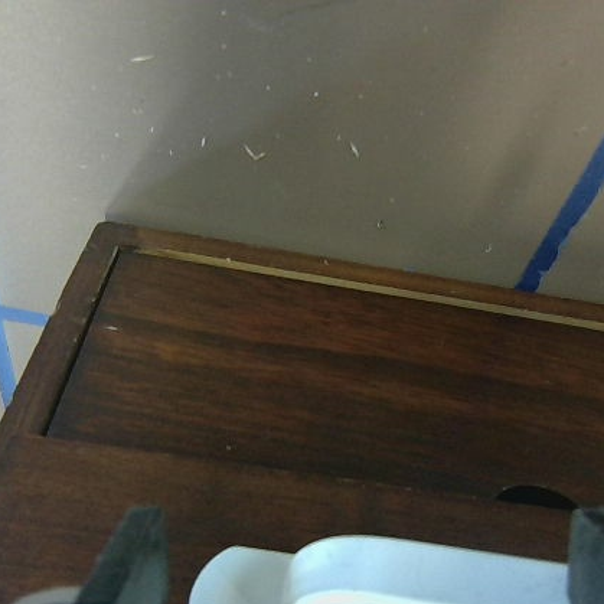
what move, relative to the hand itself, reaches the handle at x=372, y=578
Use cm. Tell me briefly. Estimate: 0.1 centimeters to the right, 0.9 centimeters down and 1.6 centimeters back.
